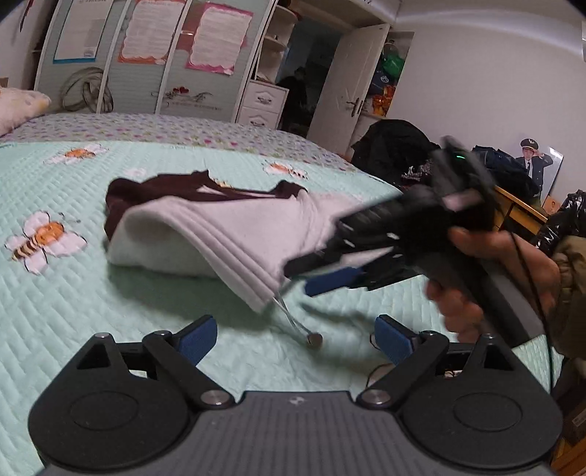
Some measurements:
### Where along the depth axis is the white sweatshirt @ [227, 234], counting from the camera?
~0.224 metres

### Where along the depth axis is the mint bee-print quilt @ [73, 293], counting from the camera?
~0.190 metres

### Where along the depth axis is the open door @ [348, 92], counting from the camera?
~2.585 metres

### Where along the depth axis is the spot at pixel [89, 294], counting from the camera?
~0.197 metres

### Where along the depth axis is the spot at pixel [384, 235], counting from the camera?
~0.193 metres

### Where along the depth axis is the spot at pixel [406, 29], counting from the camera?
~1.999 metres

